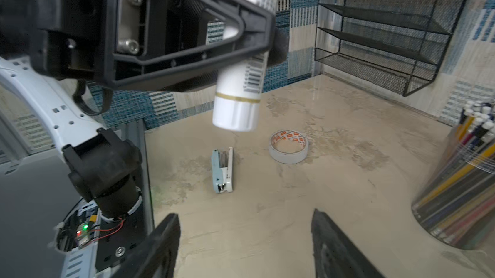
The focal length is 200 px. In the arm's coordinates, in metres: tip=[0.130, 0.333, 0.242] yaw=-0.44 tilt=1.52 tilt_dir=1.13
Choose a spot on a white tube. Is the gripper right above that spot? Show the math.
White tube: pixel (236, 104)
Where the gripper would land: below the image
Error right in the image ≈ -0.001 m
Error up in the image ≈ 0.030 m
Image right, in the arm's axes = (cos(yaw), sin(yaw)) = (cos(-0.44), sin(-0.44)) = (0.905, -0.426)
Image up, in the arm's axes = (-sin(yaw), cos(yaw)) = (0.426, 0.905)
Move = error right × image right + error up × image up = -0.001 × (0.905, -0.426) + 0.030 × (0.426, 0.905) = (0.012, 0.028) m
Goal = tip + move = (0.130, 0.333) + (0.012, 0.028) = (0.142, 0.361) m
Distance to move = √(0.012² + 0.028²) = 0.030 m
Lined up (within 0.02 m)? 0.030 ≥ 0.02, so no
